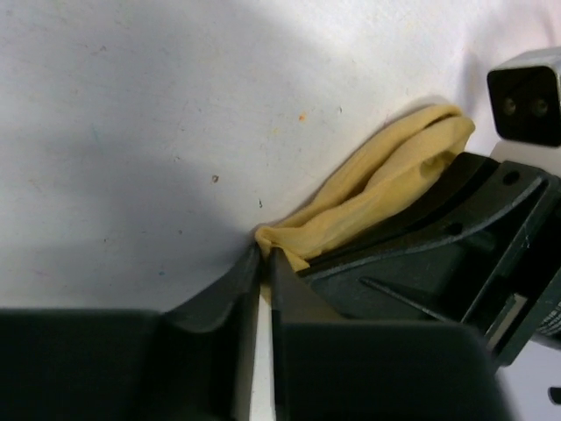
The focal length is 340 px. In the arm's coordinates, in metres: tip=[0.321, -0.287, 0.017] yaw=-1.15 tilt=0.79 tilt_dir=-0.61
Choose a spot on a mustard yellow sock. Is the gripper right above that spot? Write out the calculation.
Mustard yellow sock: at (406, 157)
Going straight down, the gripper lands at: (257, 247)
Gap right in the picture: about 0.073 m
Gap up in the picture: about 0.032 m
Picture right, in the arm's axes = (cos(yaw), sin(yaw)) = (cos(-1.15), sin(-1.15)) = (0.408, -0.913)
Picture up, in the arm's axes = (-sin(yaw), cos(yaw)) = (0.913, 0.408)
Move = gap right * picture right + gap up * picture up = 0.073 * (0.408, -0.913) + 0.032 * (0.913, 0.408) = (0.059, -0.054) m
New position = tip + move = (0.321, -0.287) + (0.059, -0.054) = (0.380, -0.341) m
Length of the move = sqrt(0.059^2 + (-0.054)^2) = 0.080 m
Lined up (within 0.02 m)? 0.080 >= 0.02, so no
